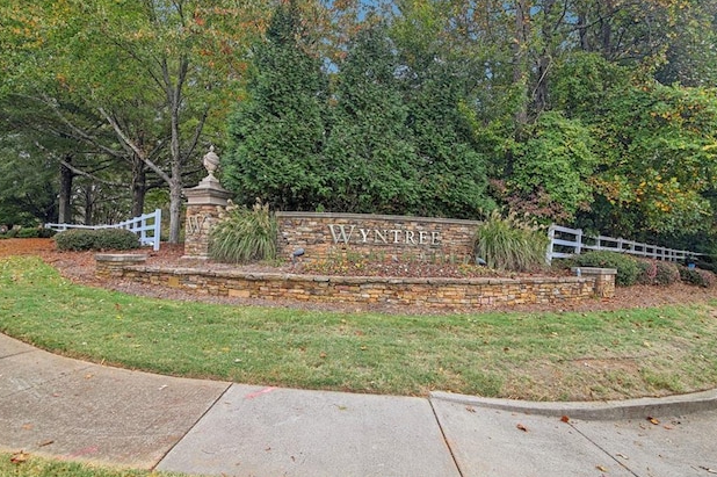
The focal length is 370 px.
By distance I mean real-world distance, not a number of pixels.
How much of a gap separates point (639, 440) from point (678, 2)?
453 inches

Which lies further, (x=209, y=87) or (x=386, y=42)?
(x=209, y=87)

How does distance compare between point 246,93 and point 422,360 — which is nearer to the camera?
point 422,360

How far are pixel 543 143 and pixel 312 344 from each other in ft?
26.2

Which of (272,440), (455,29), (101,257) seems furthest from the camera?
(455,29)

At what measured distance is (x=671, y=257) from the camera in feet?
53.1

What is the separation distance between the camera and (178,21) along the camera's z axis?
34.7ft

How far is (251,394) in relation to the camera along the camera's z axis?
3.12 m

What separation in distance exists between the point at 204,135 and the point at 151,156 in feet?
14.0

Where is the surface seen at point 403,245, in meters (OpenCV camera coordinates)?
(0.95, 0.15, 8.01)

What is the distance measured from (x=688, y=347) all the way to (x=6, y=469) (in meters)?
7.03

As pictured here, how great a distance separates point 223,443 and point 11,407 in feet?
5.45

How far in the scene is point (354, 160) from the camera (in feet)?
26.5

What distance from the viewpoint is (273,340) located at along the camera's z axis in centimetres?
416

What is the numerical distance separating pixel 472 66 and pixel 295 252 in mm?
8189

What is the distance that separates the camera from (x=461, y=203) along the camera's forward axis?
900 centimetres

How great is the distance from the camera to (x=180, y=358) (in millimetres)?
3596

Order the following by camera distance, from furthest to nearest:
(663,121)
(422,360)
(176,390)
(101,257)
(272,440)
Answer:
(663,121) → (101,257) → (422,360) → (176,390) → (272,440)

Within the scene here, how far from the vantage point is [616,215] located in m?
11.3

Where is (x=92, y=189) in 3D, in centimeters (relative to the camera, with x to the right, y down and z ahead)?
(-2180, -399, 3025)

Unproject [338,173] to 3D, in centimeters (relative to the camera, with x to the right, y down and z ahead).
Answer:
(-44, -140, 803)

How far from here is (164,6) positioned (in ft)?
36.0

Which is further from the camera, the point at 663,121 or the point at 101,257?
the point at 663,121
